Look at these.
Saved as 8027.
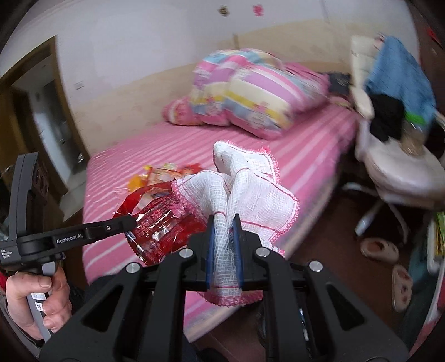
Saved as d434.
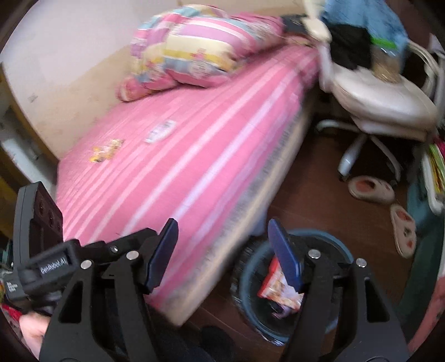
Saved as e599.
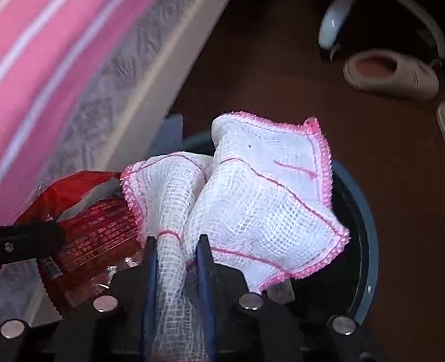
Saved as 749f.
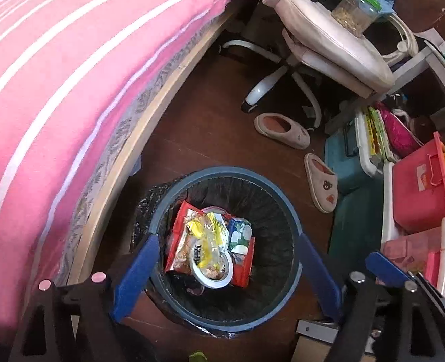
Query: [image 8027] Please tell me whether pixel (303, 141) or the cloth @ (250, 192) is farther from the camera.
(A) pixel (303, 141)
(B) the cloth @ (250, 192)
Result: A
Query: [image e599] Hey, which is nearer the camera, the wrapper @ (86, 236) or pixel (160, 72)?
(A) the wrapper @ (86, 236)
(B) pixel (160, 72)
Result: A
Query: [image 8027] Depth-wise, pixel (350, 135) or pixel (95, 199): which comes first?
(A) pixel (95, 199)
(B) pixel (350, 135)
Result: A
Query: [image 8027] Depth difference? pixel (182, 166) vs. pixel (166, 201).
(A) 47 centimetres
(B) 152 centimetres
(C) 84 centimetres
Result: A
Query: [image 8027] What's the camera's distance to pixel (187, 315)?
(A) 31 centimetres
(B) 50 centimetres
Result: A
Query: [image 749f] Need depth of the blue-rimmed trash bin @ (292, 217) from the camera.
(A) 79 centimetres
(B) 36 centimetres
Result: B
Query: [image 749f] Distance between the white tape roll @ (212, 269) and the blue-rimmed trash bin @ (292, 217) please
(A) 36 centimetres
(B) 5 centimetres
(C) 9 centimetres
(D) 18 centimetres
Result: D
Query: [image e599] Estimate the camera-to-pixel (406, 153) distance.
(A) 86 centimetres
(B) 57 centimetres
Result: B
